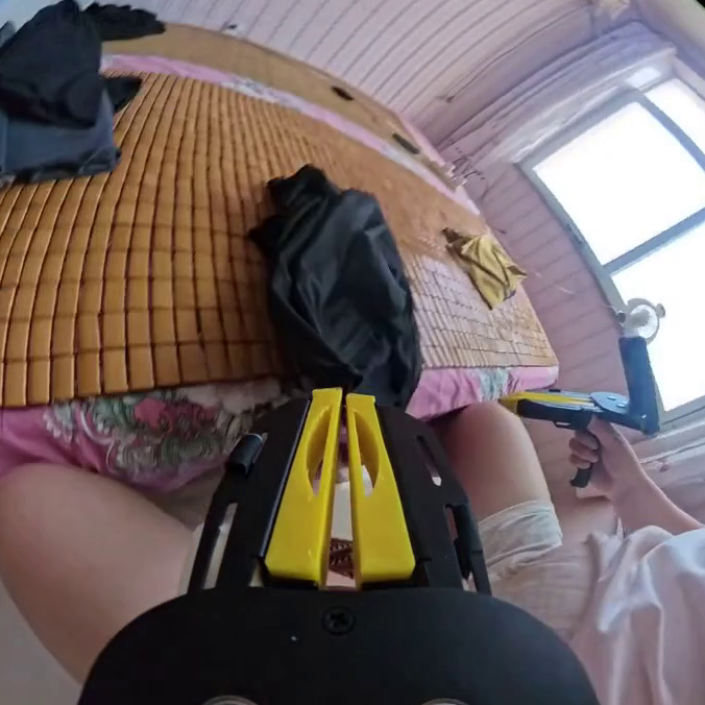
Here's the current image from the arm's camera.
Prompt: For this image, is the bed near (159, 254) less than 20 centimeters away from the camera? Write 1 for yes and 0 for no.
Response: 0

Prompt: Which is the more faraway one, the spot at (536, 470) or the yellow garment near (484, 263)?
Response: yellow garment near (484, 263)

Prompt: Distance of the spot at (218, 527) from the lens (cm)? Just the number.
Response: 6.2

Prompt: What is the distance between the camera and the spot at (583, 378) (cm)? Just the number.
Response: 144.2

Prompt: What's the as-the-crow-flies distance from the bed near (159, 254) to the yellow garment near (484, 263) (cm)? Just the number.
Response: 82.0

